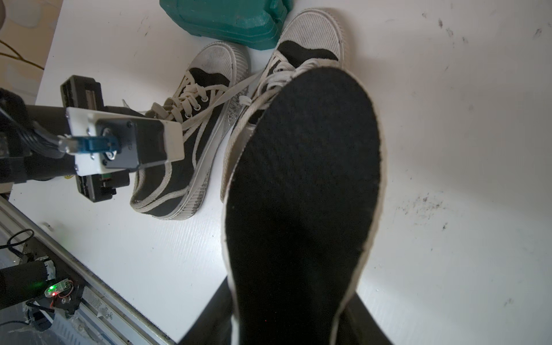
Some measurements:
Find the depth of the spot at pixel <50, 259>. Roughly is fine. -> 39 cm.
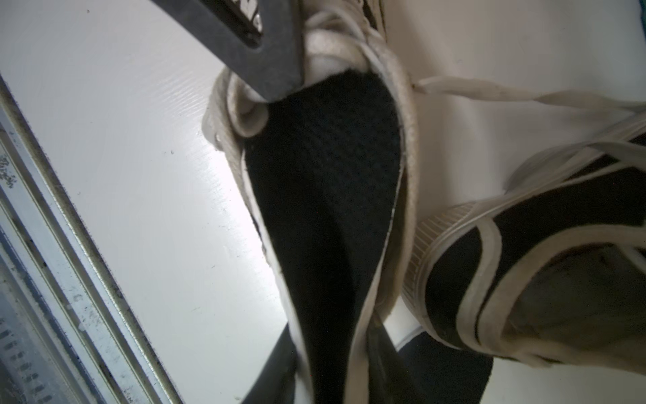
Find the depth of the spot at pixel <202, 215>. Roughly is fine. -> 18 cm.
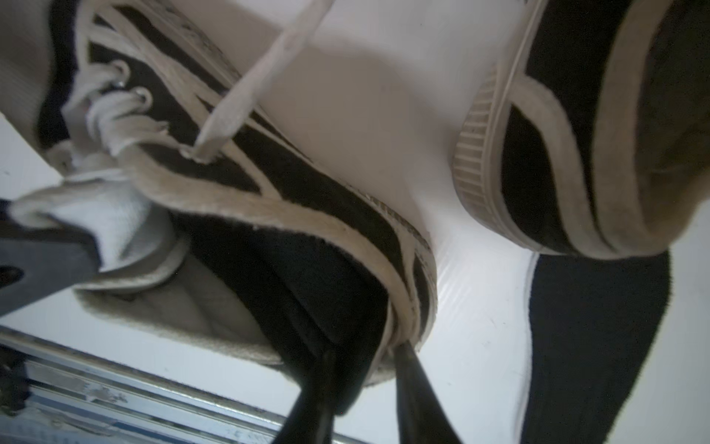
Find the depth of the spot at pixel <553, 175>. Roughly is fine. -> 8 cm.
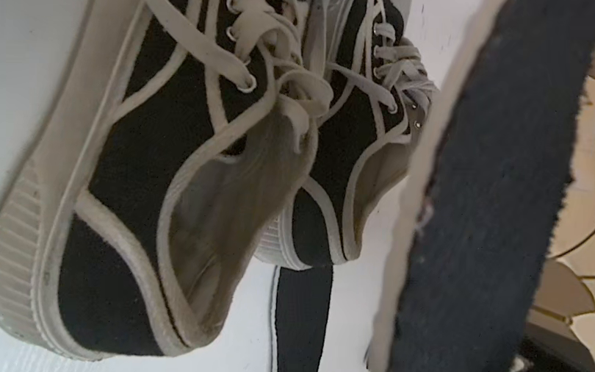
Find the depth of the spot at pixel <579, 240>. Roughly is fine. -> 71 cm.
